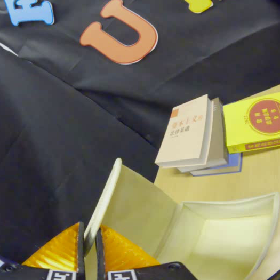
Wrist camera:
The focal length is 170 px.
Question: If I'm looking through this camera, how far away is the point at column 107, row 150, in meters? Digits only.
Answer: 0.937

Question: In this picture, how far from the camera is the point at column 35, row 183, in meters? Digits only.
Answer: 0.698

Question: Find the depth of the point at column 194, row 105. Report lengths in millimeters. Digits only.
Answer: 611

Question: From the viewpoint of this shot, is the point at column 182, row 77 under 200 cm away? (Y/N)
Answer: Y

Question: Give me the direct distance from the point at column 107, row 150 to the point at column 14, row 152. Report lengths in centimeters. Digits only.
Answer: 50.4

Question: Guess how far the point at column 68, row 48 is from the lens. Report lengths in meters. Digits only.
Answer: 0.742

